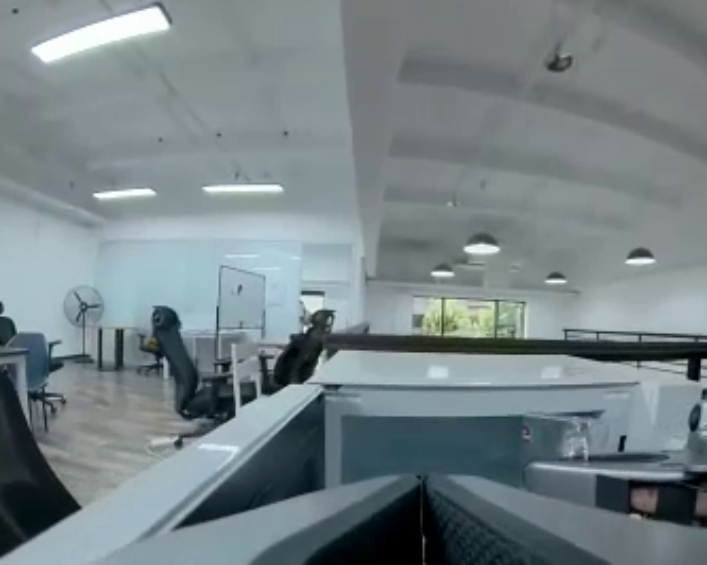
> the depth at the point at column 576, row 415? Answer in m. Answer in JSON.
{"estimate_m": 0.30}
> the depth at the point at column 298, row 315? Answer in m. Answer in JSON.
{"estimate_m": 6.81}
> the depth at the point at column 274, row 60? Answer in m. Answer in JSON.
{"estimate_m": 3.71}
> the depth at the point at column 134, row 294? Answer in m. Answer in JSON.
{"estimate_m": 6.55}
